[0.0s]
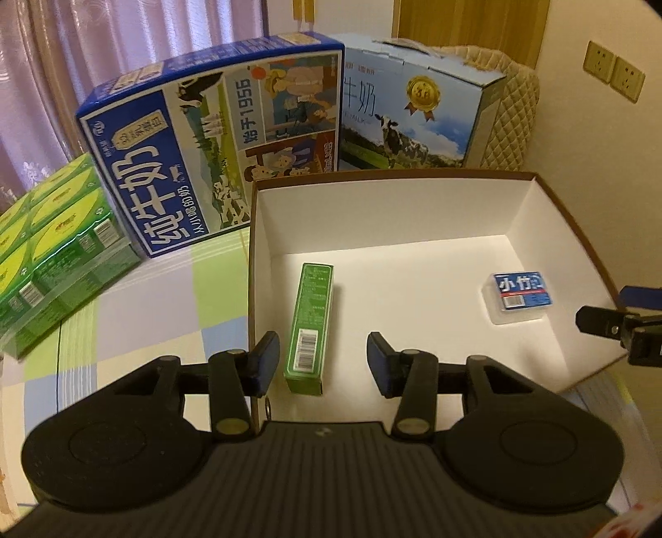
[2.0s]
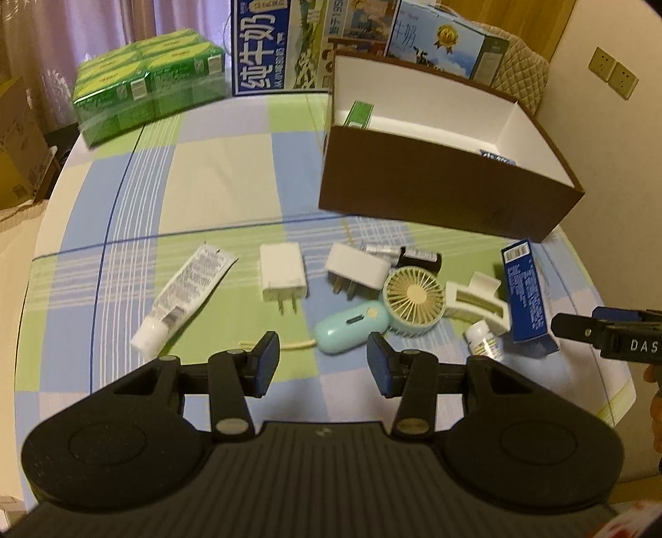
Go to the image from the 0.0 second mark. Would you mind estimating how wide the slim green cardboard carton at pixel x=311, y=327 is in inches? 1.2in.
